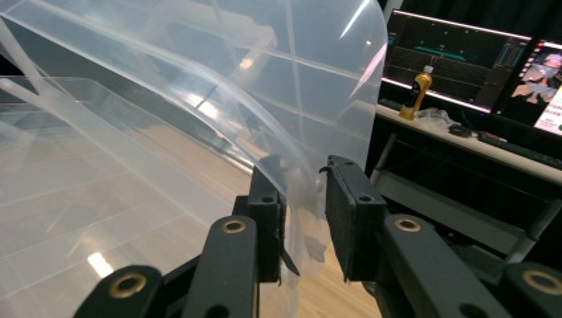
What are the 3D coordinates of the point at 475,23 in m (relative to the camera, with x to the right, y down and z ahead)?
(0.868, -0.605, 1.274)

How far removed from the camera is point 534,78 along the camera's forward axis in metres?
1.216

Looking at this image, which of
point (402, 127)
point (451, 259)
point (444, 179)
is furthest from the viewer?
point (444, 179)

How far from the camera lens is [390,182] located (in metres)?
1.599

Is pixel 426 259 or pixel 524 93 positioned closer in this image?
pixel 426 259

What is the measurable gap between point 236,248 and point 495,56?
62.25 inches

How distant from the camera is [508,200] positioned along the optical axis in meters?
1.462

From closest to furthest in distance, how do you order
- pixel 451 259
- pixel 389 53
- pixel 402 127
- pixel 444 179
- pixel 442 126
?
1. pixel 451 259
2. pixel 402 127
3. pixel 442 126
4. pixel 389 53
5. pixel 444 179

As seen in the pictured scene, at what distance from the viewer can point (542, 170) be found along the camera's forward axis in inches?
40.62

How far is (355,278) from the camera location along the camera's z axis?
8.1cm

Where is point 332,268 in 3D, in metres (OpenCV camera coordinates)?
(0.070, 0.150, 0.393)

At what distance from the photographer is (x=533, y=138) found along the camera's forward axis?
125.0 centimetres

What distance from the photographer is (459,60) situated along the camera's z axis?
51.55 inches

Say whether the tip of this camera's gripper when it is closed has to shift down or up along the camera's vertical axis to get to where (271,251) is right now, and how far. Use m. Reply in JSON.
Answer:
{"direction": "down", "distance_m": 0.019}

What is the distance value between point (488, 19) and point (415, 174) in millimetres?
846

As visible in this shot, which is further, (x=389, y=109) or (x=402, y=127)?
(x=389, y=109)

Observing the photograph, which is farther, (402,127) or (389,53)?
(389,53)

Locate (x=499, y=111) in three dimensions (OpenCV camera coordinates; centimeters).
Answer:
(98.8, -21.2, 129.3)

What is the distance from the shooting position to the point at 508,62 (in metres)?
1.229

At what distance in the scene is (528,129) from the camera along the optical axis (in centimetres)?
125.3

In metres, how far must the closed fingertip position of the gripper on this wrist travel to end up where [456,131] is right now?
1.261

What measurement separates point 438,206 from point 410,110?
63.5 centimetres

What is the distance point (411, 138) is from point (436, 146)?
0.284 feet

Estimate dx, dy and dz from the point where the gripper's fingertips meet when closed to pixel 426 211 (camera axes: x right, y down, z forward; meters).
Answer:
(0.774, 0.276, 1.430)

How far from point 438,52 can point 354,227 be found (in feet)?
5.060

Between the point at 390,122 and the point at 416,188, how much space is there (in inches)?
26.07

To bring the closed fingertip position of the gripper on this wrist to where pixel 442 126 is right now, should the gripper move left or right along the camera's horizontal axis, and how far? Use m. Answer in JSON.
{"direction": "right", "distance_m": 0.641}
